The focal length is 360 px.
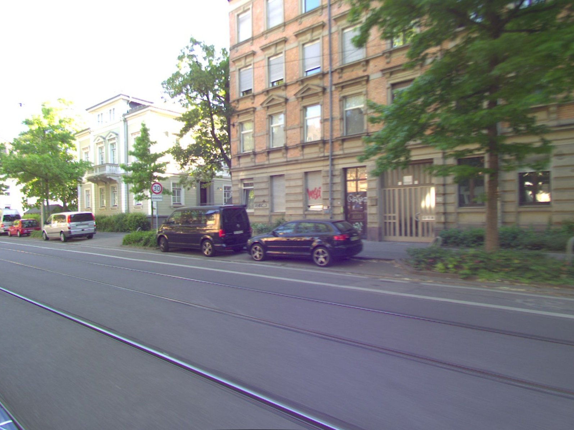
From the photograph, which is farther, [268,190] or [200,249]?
[268,190]

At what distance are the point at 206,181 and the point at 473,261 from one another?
2200cm

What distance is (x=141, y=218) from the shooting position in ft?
89.3

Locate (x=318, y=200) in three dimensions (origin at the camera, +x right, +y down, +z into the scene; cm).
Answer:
(165, -75, 1909)

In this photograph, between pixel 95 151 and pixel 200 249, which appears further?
pixel 95 151

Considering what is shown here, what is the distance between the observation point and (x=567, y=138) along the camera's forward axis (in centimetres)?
1305

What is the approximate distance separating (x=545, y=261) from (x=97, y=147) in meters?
34.8

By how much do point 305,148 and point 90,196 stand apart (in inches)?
1004

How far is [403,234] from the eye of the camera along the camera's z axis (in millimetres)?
16493

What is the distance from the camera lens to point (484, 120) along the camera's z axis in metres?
8.41

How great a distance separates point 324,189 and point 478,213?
6920 millimetres

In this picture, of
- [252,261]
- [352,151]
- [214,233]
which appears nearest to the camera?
[252,261]

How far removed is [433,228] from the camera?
15.9 meters

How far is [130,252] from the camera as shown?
55.3 feet

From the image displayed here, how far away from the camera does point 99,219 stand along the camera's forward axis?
3010 cm

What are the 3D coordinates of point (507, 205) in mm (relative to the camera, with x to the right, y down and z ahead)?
(8162, -361, 14019)

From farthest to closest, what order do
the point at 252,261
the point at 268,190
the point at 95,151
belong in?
1. the point at 95,151
2. the point at 268,190
3. the point at 252,261

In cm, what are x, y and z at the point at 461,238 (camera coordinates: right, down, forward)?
(654, 87, 1404)

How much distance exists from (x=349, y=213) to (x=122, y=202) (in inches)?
839

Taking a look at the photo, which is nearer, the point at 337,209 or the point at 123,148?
the point at 337,209

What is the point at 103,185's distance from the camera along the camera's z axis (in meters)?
32.0

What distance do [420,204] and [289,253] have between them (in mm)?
7360

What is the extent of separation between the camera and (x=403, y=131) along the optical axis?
9756 mm
